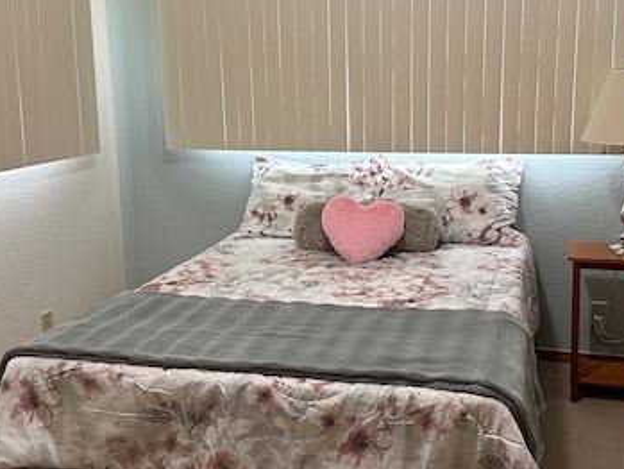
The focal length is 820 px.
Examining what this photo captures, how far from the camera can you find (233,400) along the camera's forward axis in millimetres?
2001

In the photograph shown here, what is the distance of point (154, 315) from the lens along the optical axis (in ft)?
8.04

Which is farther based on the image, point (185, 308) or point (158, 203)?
point (158, 203)

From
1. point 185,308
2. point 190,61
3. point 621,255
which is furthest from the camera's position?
point 190,61

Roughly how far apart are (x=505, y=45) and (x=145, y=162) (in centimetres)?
182

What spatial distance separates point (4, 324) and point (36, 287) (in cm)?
24

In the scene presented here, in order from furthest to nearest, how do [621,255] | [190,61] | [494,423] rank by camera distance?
1. [190,61]
2. [621,255]
3. [494,423]

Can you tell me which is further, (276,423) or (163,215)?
(163,215)

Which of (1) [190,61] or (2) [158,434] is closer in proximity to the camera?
(2) [158,434]

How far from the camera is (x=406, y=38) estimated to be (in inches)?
137

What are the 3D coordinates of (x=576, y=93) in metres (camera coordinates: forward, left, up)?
(3.30, -1.09, 0.58)

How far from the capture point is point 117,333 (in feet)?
7.48

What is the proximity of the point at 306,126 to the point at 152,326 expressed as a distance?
1600 millimetres

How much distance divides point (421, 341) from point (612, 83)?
145cm

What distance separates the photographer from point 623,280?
138 inches

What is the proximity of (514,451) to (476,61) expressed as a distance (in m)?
2.02

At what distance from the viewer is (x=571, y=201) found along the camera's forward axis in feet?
11.5

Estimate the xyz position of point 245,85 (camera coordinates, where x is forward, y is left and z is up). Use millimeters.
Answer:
(3732, 302, 685)

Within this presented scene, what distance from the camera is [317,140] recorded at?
12.1 feet

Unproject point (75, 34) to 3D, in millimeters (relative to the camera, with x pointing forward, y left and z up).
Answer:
(3581, 1033, 875)

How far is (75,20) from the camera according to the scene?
3.57m

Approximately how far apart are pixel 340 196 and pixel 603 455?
4.60 ft

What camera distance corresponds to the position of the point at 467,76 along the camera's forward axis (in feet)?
11.3
